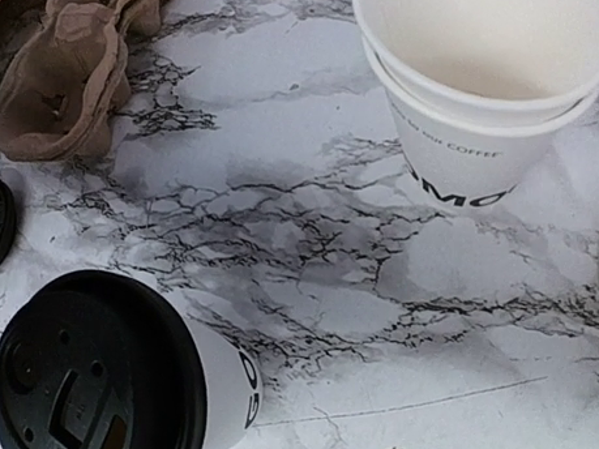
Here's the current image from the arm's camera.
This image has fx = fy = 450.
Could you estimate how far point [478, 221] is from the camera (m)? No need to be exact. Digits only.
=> 0.23
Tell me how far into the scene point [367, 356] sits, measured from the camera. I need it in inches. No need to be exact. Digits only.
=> 9
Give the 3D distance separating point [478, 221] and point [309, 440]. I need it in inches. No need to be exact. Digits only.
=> 6
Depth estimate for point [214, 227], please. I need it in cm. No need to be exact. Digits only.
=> 26
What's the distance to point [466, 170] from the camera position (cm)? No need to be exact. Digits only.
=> 17
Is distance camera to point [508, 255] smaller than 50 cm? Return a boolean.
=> true
